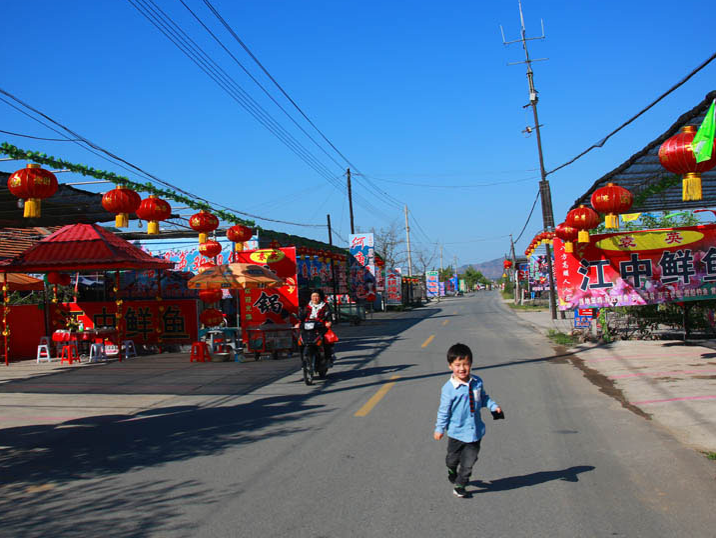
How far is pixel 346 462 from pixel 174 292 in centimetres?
1511

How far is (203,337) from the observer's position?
1851 centimetres

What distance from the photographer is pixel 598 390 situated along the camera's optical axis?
34.0ft

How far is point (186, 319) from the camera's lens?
64.9ft

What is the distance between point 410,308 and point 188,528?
49.8 m

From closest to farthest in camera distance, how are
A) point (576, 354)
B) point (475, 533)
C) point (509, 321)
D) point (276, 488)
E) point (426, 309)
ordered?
point (475, 533) < point (276, 488) < point (576, 354) < point (509, 321) < point (426, 309)

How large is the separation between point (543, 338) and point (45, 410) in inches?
601

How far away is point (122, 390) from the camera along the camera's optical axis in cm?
1154

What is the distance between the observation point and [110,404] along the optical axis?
33.1ft

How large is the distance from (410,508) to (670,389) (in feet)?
21.7

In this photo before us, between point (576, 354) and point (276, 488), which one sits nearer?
point (276, 488)

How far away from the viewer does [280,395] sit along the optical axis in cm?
1059

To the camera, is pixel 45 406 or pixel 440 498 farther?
pixel 45 406

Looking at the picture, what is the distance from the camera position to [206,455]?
665 centimetres

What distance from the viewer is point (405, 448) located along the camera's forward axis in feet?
22.2

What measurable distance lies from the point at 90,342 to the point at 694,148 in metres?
16.9

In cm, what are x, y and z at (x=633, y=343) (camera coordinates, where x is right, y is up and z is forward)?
(715, -194, 1672)

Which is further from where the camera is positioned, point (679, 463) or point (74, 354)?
point (74, 354)

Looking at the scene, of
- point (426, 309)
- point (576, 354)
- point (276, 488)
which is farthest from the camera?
point (426, 309)

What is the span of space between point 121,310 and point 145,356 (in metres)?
1.51

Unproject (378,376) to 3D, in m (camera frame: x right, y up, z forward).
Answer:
(0.41, -2.12, 12.50)

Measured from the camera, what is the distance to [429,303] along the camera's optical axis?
226 ft

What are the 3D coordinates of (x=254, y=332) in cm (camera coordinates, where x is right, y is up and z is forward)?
(-279, -171, 1693)
